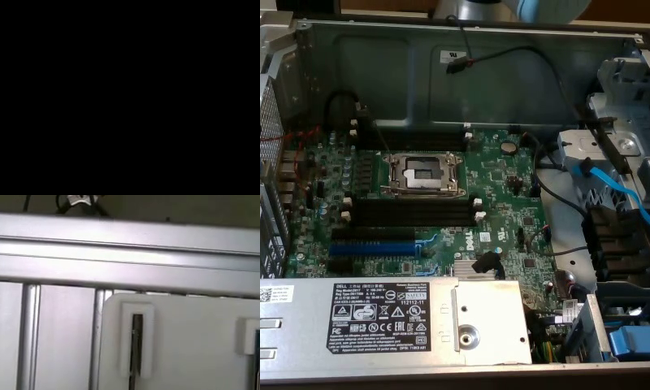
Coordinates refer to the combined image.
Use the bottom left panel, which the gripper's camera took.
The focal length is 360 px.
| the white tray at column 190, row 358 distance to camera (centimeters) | 18.8 |
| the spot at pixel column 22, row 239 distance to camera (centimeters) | 19.3 |
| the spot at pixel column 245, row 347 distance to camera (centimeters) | 18.1 |
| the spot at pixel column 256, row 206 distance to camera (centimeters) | 108.1 |
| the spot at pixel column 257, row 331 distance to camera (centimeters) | 18.2 |
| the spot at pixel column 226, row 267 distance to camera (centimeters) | 20.0 |
